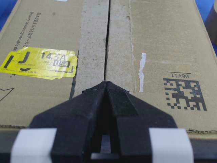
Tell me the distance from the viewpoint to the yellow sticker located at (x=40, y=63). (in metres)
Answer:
0.154m
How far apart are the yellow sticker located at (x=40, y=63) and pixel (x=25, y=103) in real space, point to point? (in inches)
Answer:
1.3in
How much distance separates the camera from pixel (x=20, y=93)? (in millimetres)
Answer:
140mm
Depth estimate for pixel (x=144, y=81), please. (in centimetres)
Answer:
14.9cm
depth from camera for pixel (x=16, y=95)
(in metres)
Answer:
0.139m
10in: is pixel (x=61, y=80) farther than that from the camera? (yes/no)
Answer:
no
